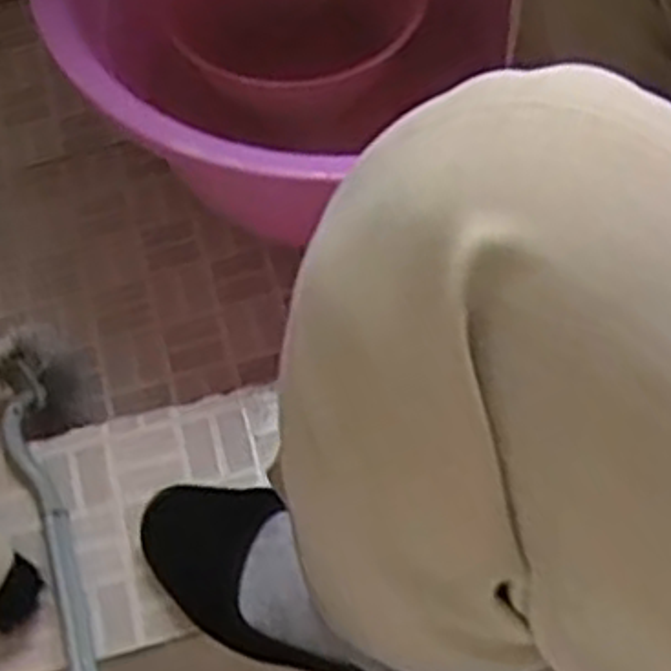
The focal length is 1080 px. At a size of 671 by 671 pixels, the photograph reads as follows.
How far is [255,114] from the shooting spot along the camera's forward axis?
32.39 inches

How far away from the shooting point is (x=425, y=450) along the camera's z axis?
0.281 meters

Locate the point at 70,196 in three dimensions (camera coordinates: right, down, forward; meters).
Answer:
(-0.225, -0.118, 0.903)

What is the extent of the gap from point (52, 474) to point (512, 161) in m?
0.535

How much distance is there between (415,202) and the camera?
26.8cm

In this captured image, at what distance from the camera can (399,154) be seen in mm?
285

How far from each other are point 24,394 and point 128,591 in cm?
16.7

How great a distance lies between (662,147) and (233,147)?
446 millimetres

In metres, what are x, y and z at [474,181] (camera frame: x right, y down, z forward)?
(0.033, -0.037, 0.259)

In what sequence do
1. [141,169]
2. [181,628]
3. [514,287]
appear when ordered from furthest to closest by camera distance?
[141,169] → [181,628] → [514,287]

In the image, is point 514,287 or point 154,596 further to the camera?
point 154,596

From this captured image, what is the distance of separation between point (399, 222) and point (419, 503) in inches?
2.99

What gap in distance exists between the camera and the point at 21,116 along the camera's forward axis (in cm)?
95.0

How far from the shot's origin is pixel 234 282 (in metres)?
0.856

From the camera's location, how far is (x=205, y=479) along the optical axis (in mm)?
726

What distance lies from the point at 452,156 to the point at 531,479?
0.082 metres

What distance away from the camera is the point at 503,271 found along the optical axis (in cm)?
25.0

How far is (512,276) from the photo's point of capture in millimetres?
250

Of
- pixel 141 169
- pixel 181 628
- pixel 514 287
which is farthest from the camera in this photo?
pixel 141 169

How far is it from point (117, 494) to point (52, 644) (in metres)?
0.103

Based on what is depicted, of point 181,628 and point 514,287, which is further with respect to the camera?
point 181,628

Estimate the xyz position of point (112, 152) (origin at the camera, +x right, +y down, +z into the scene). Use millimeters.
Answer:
(-193, -158, 918)

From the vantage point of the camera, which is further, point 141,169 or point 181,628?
point 141,169
